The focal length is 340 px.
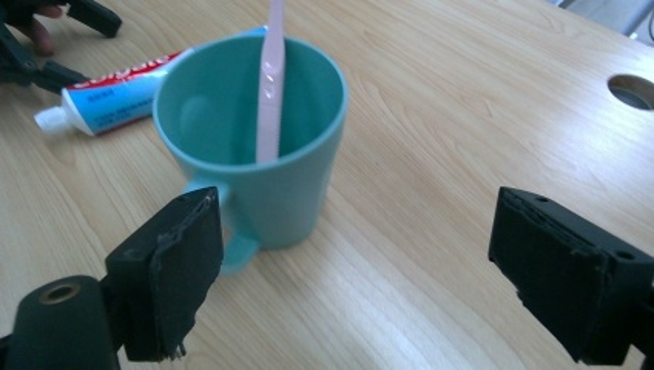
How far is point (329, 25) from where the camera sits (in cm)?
35.2

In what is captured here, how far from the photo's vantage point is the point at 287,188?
15.0 centimetres

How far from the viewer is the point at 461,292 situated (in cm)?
20.5

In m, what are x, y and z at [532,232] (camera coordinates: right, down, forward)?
(0.045, 0.010, 0.073)

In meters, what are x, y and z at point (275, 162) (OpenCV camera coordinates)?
(-0.020, -0.009, 0.131)

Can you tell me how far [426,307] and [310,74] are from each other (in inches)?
5.91

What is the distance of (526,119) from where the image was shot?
0.934 ft

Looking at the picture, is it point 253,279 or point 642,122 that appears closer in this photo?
point 253,279

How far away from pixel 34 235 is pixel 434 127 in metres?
0.30

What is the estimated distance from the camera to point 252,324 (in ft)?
0.63

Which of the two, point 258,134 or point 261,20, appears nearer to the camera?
point 258,134

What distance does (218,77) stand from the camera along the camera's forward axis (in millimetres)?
182

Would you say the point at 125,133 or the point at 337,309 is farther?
the point at 125,133

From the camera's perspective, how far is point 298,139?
221mm

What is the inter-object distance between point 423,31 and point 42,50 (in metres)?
0.37

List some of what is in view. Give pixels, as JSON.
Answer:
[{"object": "mug", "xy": [250, 154]}]

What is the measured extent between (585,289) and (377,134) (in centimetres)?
21.9

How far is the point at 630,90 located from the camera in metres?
0.32
